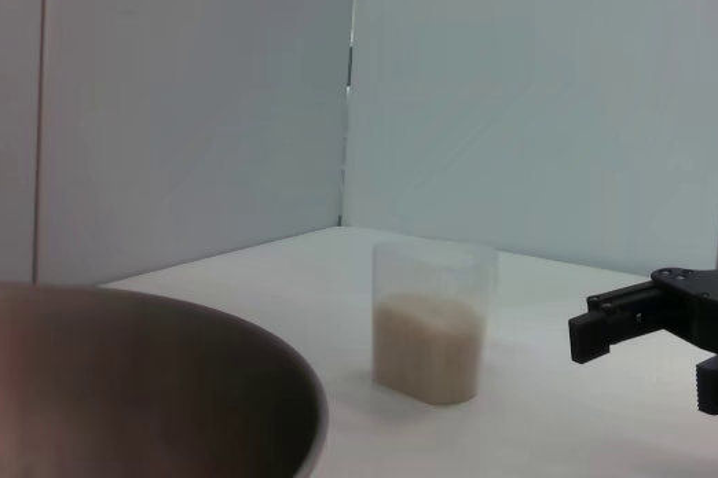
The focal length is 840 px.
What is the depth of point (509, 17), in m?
0.825
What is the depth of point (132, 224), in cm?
64.9
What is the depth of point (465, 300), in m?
0.445
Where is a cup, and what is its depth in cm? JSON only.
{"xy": [433, 286], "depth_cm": 44.3}
